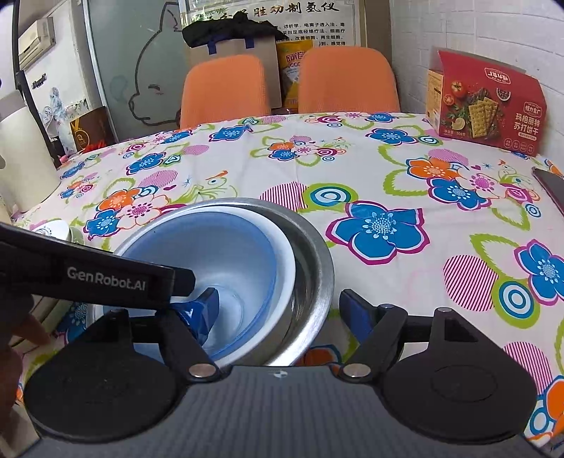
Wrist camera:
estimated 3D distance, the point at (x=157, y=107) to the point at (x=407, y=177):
64.4 inches
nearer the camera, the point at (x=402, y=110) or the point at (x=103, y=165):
the point at (x=103, y=165)
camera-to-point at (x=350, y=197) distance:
10.1 inches
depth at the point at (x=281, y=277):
4.3 inches
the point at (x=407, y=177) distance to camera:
11.0 inches
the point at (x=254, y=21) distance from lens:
41.0 inches
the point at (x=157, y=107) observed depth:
55.6 inches
